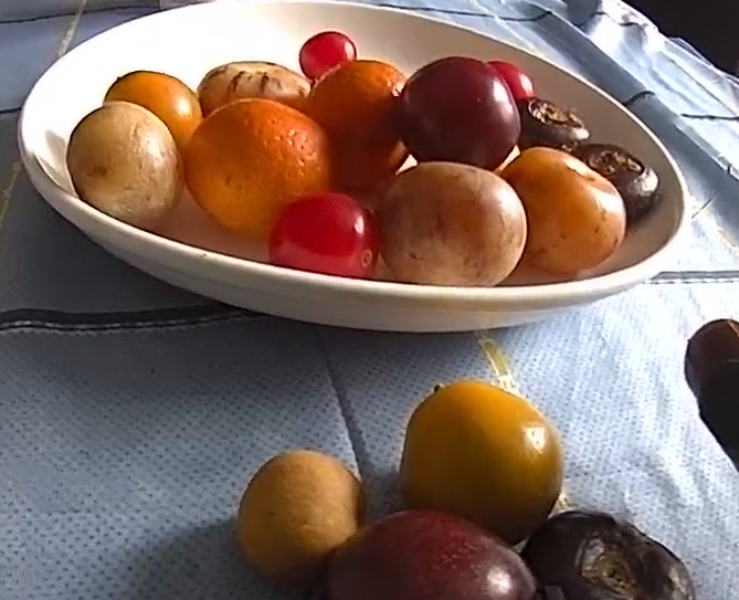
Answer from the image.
the small tan fruit near x=298, y=512 distance to camera: 0.126 meters
depth of the white oval bowl near x=185, y=259: 0.159 meters
d_depth(pixel x=462, y=208, the yellow-orange fruit near x=481, y=460): 0.048 meters
depth of pixel x=661, y=484: 0.176 meters
pixel x=529, y=467 camera range: 0.134 meters
proximity winner pixel x=298, y=284 vs pixel x=35, y=58: pixel x=298, y=284
distance from camera to pixel x=94, y=311: 0.192 meters
